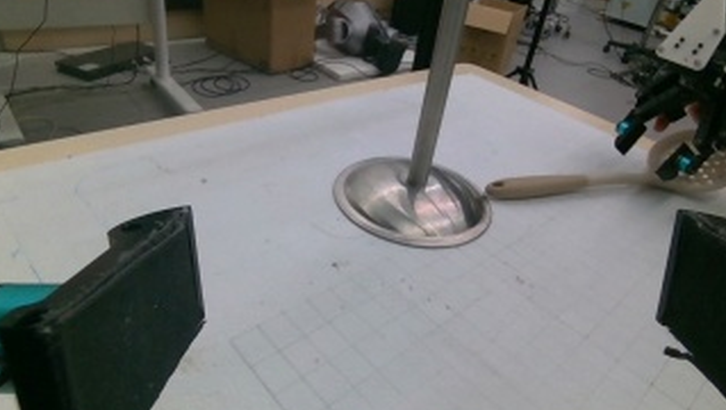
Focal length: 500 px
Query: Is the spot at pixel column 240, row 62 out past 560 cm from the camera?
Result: no
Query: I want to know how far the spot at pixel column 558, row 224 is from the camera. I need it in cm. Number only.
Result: 47.0
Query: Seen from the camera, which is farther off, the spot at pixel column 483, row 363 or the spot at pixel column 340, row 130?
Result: spot at pixel column 340, row 130
